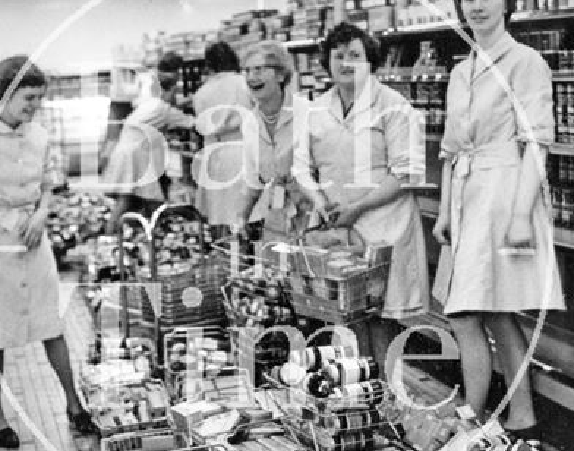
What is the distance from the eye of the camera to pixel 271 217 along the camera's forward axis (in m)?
5.85

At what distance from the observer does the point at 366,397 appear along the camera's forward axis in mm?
4174

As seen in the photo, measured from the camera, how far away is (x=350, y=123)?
521 centimetres

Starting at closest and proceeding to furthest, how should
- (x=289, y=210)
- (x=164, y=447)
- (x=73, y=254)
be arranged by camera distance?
(x=164, y=447) → (x=289, y=210) → (x=73, y=254)

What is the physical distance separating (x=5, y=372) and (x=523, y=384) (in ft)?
11.1

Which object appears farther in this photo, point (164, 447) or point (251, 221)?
point (251, 221)

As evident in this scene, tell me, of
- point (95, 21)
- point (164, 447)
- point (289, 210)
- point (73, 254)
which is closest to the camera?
point (164, 447)

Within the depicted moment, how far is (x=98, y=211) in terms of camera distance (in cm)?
1051

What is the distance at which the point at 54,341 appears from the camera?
5485 mm

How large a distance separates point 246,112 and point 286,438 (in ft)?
7.89

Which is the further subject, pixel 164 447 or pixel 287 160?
pixel 287 160

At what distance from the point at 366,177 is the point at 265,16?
5677 millimetres

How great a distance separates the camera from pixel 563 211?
5812mm

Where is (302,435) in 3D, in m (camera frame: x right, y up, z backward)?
(0.06, -0.82, -4.38)

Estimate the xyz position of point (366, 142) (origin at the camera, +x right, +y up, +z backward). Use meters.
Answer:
(0.36, 0.38, -5.18)

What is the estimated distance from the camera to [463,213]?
4808mm

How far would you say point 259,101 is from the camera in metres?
5.83

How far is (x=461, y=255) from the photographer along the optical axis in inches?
188

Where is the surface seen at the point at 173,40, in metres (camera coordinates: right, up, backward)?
(-1.28, 2.09, -12.78)

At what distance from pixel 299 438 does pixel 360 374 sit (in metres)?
0.40

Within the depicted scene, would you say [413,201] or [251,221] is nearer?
[413,201]

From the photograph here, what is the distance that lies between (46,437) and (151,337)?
990 mm

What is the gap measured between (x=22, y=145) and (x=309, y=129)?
4.41 ft
